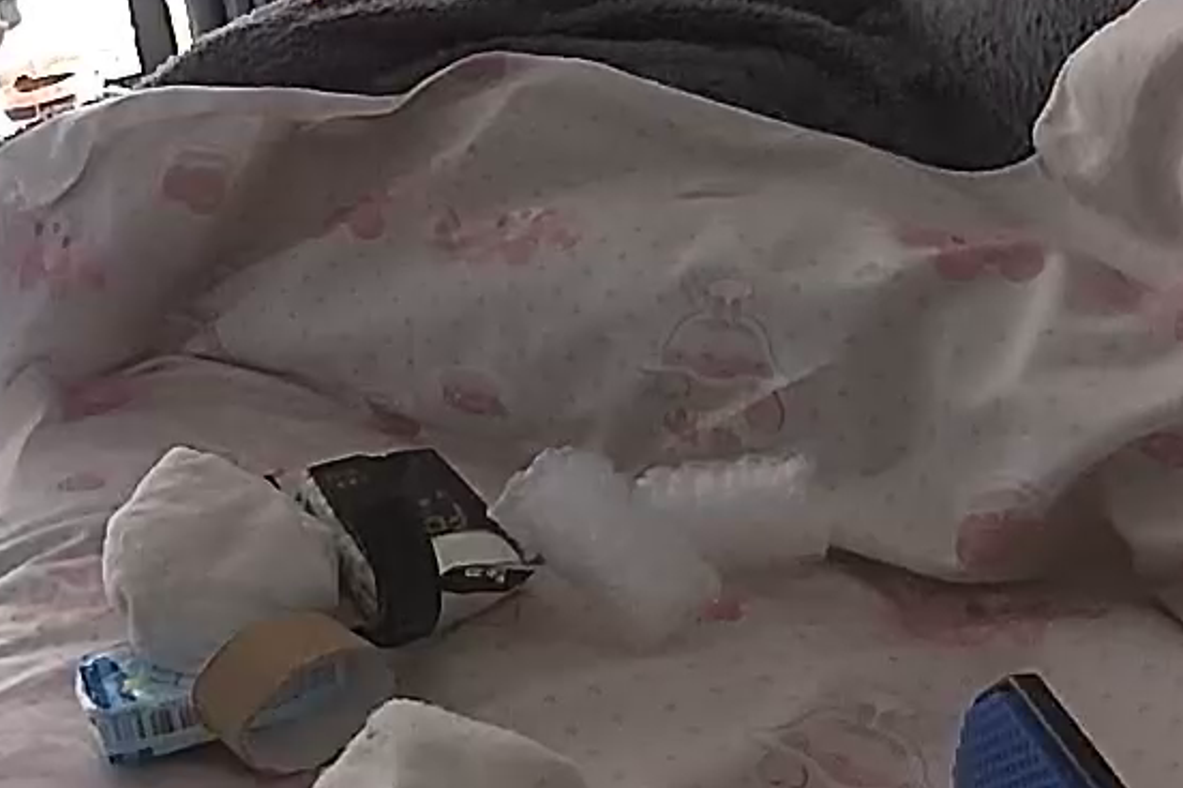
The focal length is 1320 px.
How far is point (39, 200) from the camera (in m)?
0.605
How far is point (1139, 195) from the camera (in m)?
0.381
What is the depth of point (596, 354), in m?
0.475
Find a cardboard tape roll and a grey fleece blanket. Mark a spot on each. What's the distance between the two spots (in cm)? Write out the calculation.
Cardboard tape roll: at (290, 686), depth ≈ 32.8 cm
Grey fleece blanket: at (920, 48), depth ≈ 53.6 cm
Difference across the image ≈ 32.7 cm
Depth difference = 53.6 - 32.8 = 20.8 cm
Total distance = √(difference across the image² + depth difference²) = √(32.7² + 20.8²) = 38.8 cm
